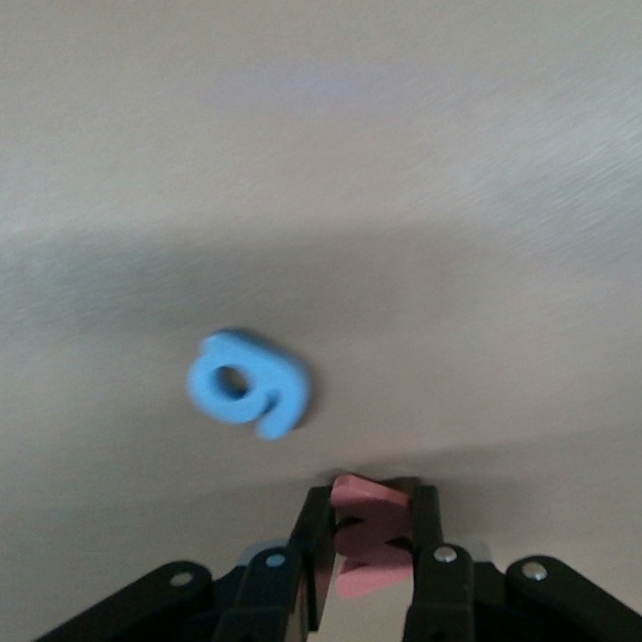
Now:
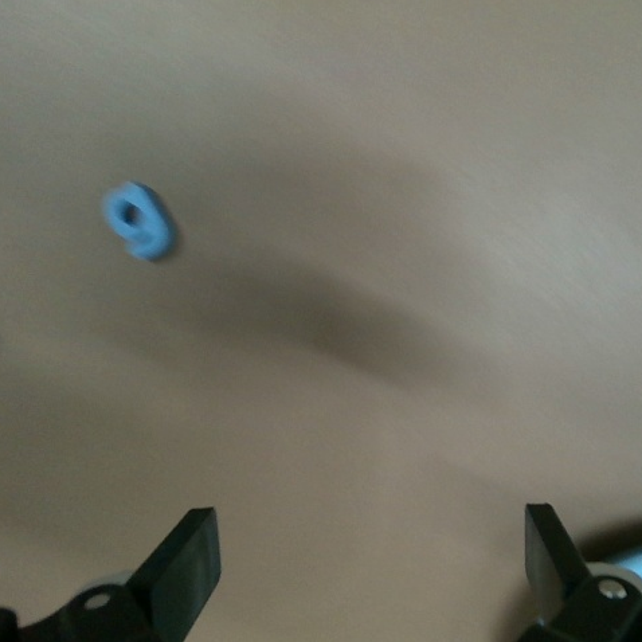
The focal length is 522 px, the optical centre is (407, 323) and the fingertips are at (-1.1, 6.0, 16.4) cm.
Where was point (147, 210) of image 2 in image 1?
[251, 360]
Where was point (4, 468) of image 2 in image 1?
out of view
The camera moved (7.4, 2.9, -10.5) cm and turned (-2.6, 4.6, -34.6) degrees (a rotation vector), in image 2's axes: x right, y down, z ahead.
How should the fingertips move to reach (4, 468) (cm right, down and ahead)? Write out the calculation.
In image 1: out of view, so can't triangulate
Depth ~ 28.8 cm
Right of the camera ~ -22.5 cm
Down from the camera ~ 8.1 cm
From the fingertips = (right, down, depth) - fingertips = (-22.5, 8.1, 28.8) - (-1.1, 6.0, 16.4) = (-21.4, 2.1, 12.4) cm
Is that point where the fingertips would close? no
